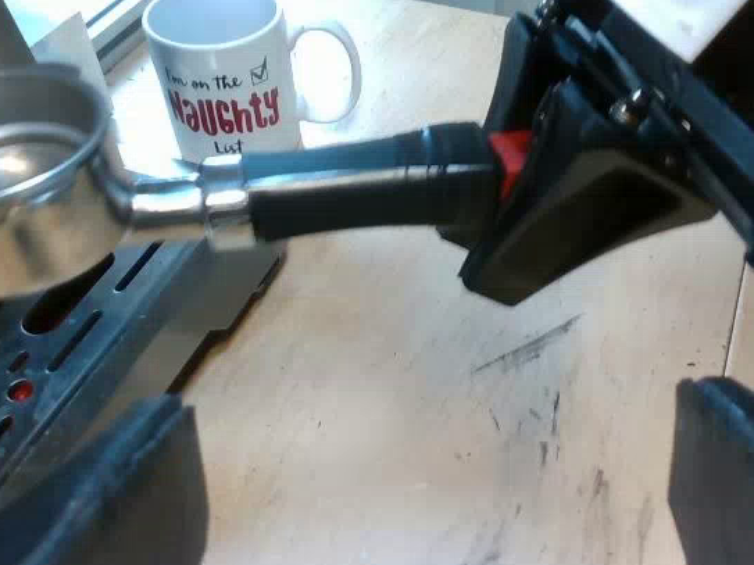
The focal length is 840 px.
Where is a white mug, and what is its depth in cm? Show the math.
Location: (204, 75)
Endpoints: (163, 88), (349, 35)
Apparent span = √((349 - 163)² + (88 - 35)²) = 193 px
Actual span ≈ 11.5 cm
Depth = focal length × actual span / apparent span = 840 × 11.5 / 193 = 50.1 cm
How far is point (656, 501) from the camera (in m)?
0.378
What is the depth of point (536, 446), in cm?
39.8
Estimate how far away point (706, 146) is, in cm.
19.3
